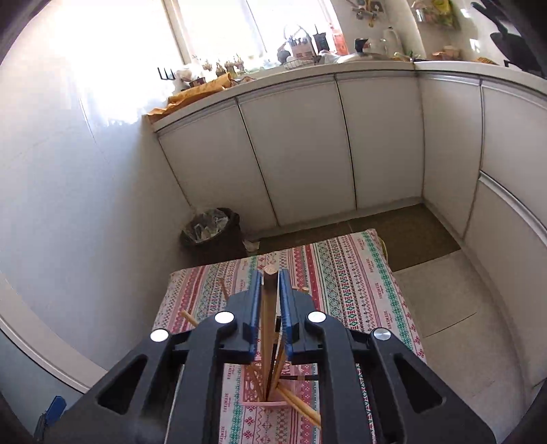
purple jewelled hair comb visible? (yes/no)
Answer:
No
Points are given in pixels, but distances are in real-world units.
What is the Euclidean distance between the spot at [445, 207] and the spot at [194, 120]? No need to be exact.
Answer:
46 inches
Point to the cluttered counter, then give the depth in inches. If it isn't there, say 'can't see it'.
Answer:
[307, 61], 35 inches
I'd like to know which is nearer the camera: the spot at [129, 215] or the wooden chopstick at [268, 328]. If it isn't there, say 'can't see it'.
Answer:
The wooden chopstick at [268, 328]
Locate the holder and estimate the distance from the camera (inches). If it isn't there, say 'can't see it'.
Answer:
[264, 403], 8 inches
